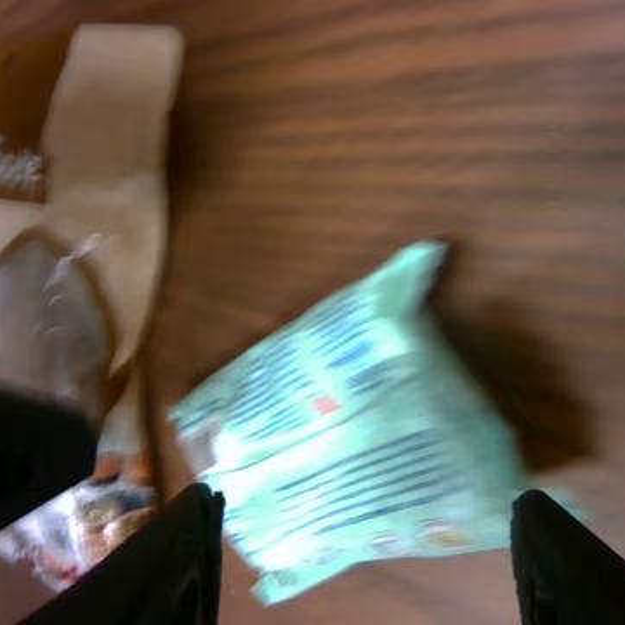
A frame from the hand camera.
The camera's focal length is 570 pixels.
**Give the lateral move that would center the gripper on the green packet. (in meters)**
Left by 0.01 m.

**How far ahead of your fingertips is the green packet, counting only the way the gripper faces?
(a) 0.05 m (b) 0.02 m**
a

